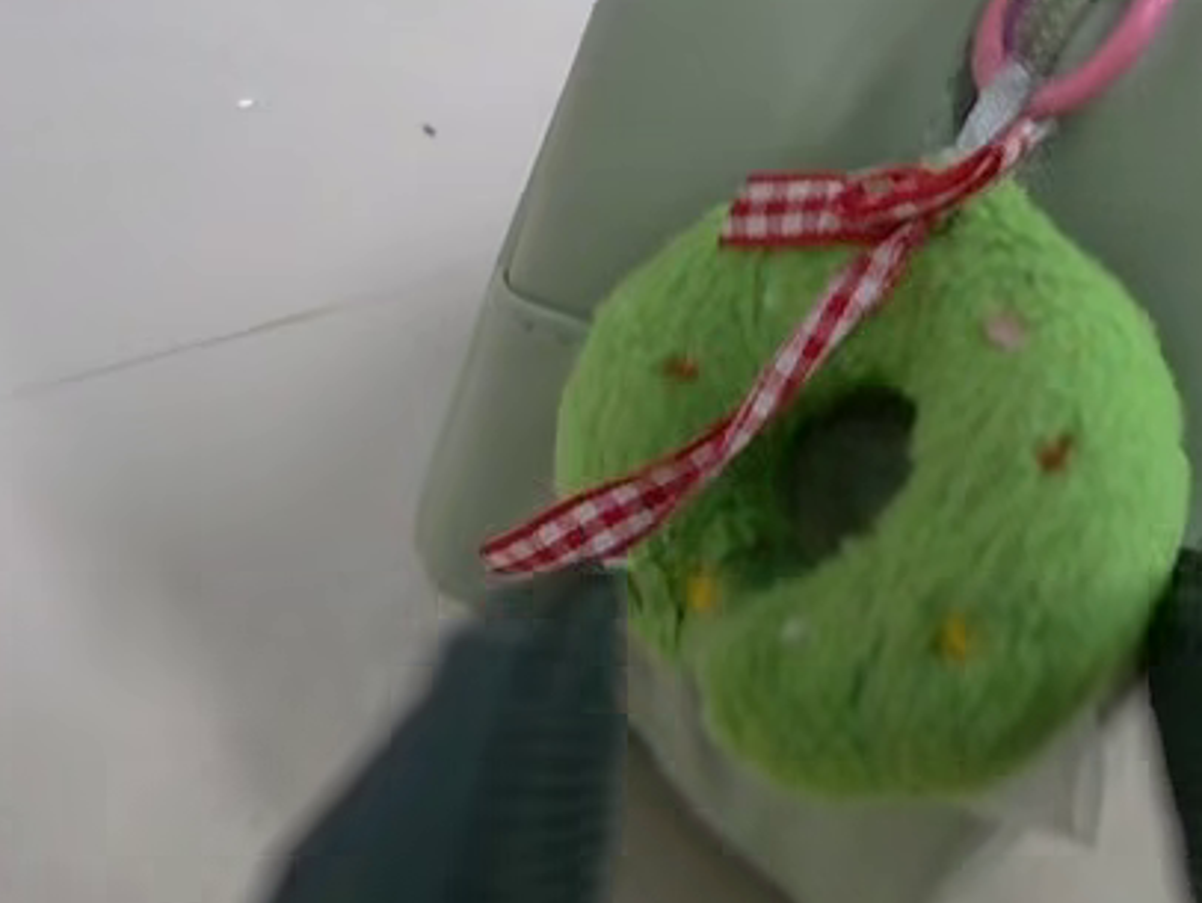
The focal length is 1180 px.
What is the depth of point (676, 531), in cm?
11.2
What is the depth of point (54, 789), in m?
0.152
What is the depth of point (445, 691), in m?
0.081
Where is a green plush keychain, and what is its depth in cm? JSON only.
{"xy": [877, 507], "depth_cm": 10.6}
